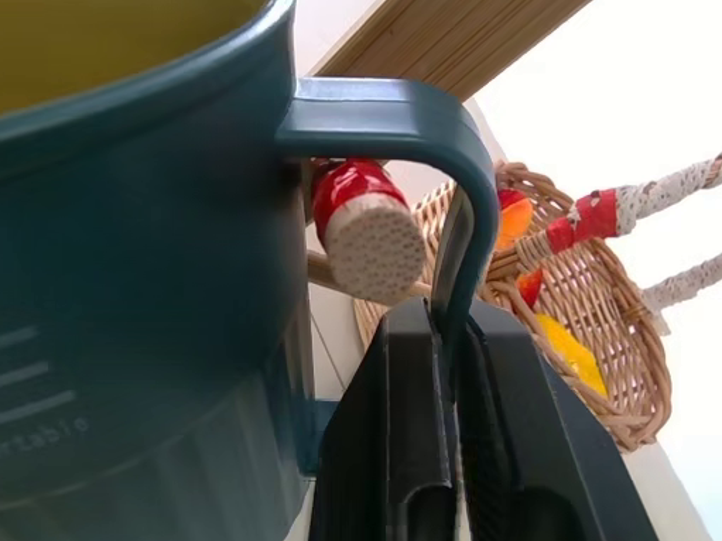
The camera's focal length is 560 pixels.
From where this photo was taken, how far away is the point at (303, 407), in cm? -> 10.7 cm
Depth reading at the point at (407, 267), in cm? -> 7.8 cm
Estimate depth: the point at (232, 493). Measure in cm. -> 9.3 cm
